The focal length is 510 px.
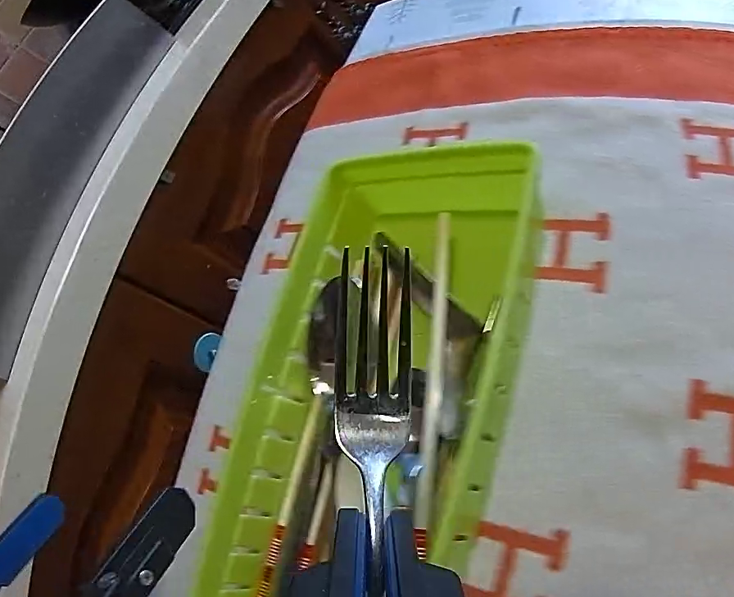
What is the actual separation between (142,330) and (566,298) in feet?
1.057

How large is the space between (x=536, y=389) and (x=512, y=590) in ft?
0.281

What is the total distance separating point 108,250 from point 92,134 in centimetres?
12.0

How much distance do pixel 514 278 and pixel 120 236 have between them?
11.38 inches

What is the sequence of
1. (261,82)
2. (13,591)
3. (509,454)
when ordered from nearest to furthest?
(509,454) < (13,591) < (261,82)

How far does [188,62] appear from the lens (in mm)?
379

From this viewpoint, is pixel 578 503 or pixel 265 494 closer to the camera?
pixel 578 503

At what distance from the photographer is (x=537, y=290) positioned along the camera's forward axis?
0.744 ft

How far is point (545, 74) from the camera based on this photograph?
286mm

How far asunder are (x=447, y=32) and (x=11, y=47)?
31.34 inches

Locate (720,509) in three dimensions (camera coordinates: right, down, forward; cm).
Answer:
(13.5, 7.2, 14.4)

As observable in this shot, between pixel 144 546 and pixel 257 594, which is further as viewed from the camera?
pixel 257 594

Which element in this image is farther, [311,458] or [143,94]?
[143,94]

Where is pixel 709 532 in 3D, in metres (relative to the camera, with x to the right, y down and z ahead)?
(0.131, 0.080, 0.142)

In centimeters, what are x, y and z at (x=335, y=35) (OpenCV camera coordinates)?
(-3.7, -32.0, 54.8)

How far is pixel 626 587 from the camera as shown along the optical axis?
0.150 meters

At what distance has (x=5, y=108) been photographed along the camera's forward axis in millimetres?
675

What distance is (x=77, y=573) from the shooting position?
0.321 m

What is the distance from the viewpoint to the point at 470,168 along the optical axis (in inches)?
9.30

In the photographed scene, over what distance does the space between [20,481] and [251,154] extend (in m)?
0.354

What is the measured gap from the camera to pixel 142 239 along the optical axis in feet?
1.251

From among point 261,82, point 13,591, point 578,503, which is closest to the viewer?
point 578,503

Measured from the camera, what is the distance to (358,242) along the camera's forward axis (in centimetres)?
28.7
